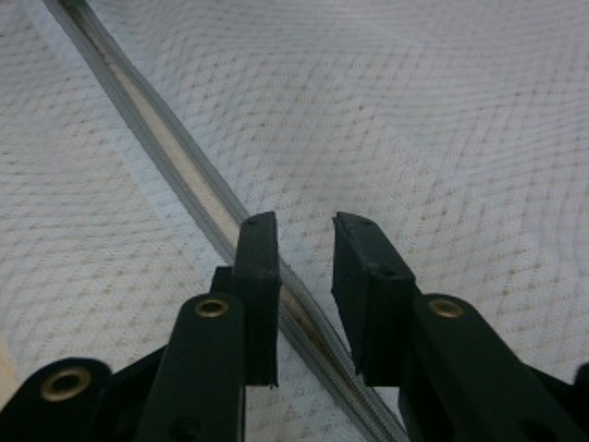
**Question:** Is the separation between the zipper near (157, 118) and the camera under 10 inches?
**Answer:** yes

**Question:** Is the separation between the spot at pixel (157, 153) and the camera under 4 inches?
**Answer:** no

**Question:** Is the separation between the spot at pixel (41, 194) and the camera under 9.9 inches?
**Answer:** yes

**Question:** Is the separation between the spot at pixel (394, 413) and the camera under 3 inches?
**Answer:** no

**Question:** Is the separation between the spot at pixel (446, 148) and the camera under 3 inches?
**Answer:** no

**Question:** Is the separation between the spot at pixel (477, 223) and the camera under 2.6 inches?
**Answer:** no

